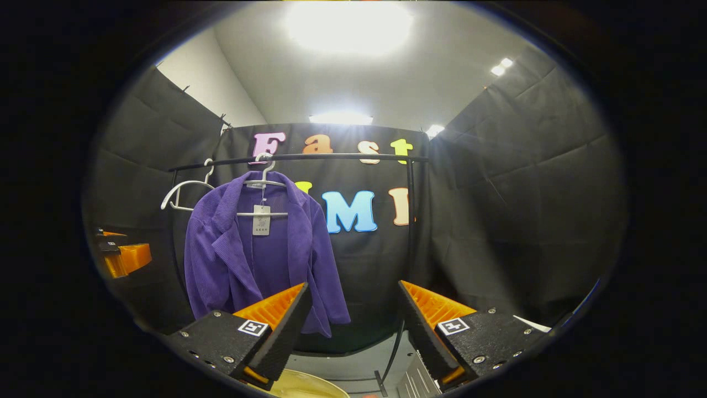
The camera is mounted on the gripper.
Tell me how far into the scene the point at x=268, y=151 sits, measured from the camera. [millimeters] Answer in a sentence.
From where the picture was taken, the point at x=268, y=151 is about 1177 mm away.

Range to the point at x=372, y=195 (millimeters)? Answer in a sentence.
In this image, the depth of the point at x=372, y=195 is roughly 1187 mm.

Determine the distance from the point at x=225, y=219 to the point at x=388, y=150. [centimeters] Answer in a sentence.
distance from the point at x=225, y=219 to the point at x=388, y=150 is roughly 127.0 cm

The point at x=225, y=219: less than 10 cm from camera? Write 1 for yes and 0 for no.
0

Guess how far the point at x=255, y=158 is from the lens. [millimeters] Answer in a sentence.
The distance between the lens and the point at x=255, y=158 is 435 mm.

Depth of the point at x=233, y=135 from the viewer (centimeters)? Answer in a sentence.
Relative to the camera, the point at x=233, y=135 sits at a depth of 113.4 cm.

